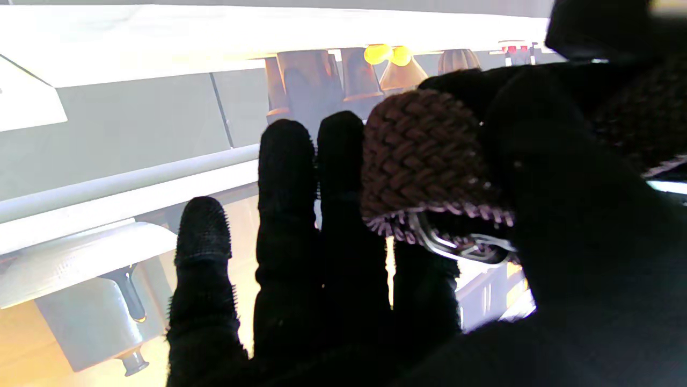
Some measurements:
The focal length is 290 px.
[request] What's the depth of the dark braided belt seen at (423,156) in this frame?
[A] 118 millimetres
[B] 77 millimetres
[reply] B
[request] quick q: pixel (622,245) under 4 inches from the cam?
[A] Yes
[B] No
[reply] A
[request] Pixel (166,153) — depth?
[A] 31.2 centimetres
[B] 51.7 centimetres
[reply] A
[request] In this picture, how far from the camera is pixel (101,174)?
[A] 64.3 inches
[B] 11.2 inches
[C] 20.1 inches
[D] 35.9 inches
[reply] B
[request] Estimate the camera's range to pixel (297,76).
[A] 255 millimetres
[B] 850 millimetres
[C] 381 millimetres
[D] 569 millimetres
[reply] C
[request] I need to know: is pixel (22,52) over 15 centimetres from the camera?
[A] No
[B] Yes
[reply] B
